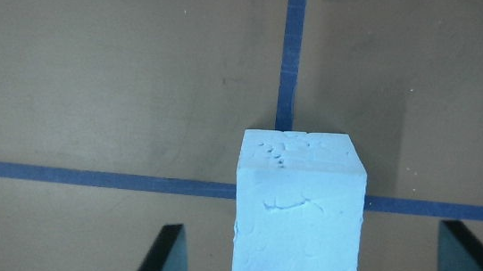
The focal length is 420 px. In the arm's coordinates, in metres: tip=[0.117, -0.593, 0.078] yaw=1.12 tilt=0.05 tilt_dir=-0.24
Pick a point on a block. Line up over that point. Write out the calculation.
Block: at (301, 180)
Going straight down, the gripper lands at: (304, 198)
Error right in the image ≈ -0.001 m
Error up in the image ≈ 0.009 m
Image right, in the arm's axes = (cos(yaw), sin(yaw)) = (cos(1.12), sin(1.12)) = (0.436, 0.900)
Image up, in the arm's axes = (-sin(yaw), cos(yaw)) = (-0.900, 0.436)
Move = error right * image right + error up * image up = -0.001 * (0.436, 0.900) + 0.009 * (-0.900, 0.436) = (-0.009, 0.003) m
Target = tip + move = (0.117, -0.593) + (-0.009, 0.003) = (0.108, -0.590) m
Length of the move = sqrt((-0.009)^2 + 0.003^2) = 0.009 m
Lined up before the move (within 0.02 m)? 0.009 < 0.02, so yes
